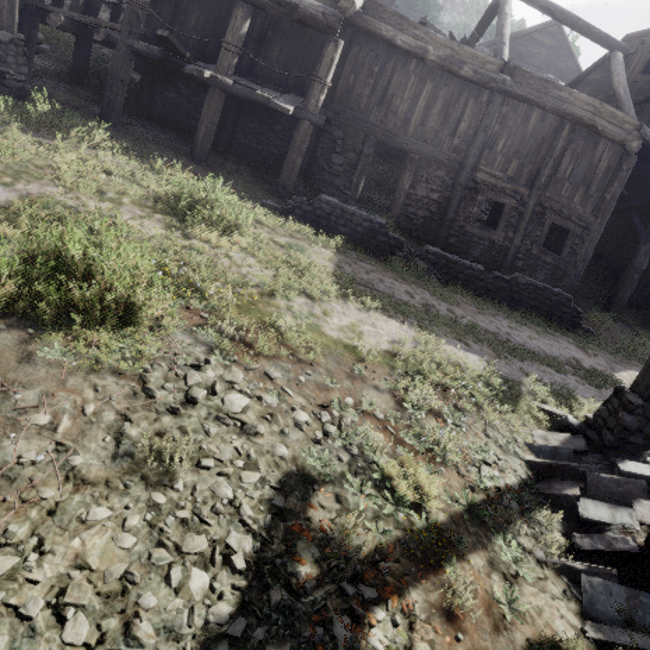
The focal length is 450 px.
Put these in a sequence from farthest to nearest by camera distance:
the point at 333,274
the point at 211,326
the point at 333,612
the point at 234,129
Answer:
the point at 234,129 > the point at 333,274 > the point at 211,326 > the point at 333,612

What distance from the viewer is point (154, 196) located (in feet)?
27.4

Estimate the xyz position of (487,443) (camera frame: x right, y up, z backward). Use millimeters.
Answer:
(2187, -1571, -5922)

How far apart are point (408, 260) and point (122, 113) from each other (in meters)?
9.01

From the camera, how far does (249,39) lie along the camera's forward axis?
1231cm

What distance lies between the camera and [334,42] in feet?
33.9

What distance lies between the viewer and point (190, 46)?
41.5 feet

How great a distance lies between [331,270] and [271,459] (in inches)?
195

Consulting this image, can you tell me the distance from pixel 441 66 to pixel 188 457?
41.9 feet

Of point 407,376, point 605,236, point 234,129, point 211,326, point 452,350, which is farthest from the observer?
point 605,236

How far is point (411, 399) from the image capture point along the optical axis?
6.03m

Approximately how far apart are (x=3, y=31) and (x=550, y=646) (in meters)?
13.9

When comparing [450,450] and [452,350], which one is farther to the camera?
[452,350]

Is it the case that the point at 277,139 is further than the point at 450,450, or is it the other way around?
the point at 277,139

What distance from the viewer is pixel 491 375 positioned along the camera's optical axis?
7.44m

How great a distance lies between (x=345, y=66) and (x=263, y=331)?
9.96 metres

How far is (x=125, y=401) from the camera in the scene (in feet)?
14.3

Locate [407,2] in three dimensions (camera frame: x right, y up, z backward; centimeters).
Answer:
(810, 3158, -4083)

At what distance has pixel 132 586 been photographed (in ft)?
10.3

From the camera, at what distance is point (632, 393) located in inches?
238

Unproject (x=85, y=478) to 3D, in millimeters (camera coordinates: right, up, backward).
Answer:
(-1760, -1129, -3634)

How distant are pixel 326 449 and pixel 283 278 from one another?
3.46 meters
